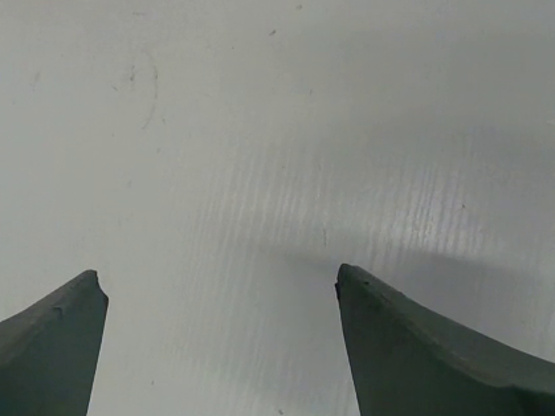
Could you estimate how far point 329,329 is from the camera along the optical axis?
0.790ft

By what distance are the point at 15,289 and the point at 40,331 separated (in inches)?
10.13

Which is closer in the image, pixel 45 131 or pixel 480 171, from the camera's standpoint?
pixel 480 171

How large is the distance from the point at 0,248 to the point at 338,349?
0.23m

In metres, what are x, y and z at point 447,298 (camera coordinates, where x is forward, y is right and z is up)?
(0.224, 0.071, -0.039)

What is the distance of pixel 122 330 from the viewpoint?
283 mm

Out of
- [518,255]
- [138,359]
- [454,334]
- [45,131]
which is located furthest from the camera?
[45,131]

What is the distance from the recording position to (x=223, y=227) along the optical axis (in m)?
0.26

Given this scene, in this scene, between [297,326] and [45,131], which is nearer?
[297,326]

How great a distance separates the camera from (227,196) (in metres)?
0.27

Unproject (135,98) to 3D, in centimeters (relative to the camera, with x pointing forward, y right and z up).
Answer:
(28.8, -8.2, 6.3)

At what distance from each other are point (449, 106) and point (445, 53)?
0.02 m

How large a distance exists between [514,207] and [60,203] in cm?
24.6

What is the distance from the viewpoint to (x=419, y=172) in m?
0.23

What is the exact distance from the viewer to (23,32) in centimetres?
32.5

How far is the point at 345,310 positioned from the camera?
14.8cm

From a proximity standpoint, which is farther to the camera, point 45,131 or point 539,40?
point 45,131

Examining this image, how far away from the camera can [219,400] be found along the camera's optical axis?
25.9 cm

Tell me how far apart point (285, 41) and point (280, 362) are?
6.20 inches

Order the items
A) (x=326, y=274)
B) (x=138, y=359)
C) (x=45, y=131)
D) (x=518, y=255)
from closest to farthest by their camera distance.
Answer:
(x=518, y=255) < (x=326, y=274) < (x=138, y=359) < (x=45, y=131)

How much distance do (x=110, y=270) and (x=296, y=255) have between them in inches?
4.45

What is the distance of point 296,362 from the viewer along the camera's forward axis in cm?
24.6

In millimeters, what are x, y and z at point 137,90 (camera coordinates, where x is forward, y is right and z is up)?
(289, -81, 67)
